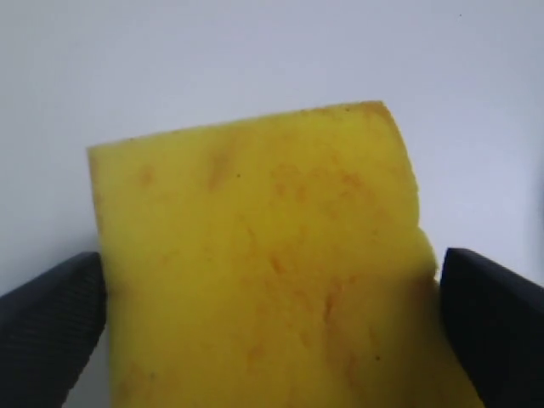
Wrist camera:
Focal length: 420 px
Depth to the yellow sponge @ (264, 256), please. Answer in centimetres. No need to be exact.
12 centimetres

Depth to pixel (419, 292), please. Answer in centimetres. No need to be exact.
12 centimetres

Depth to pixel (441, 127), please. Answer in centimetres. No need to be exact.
22 centimetres

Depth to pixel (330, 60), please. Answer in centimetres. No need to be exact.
23 centimetres

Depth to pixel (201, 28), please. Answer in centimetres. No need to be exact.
24 centimetres

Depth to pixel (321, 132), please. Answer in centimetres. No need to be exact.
14 centimetres

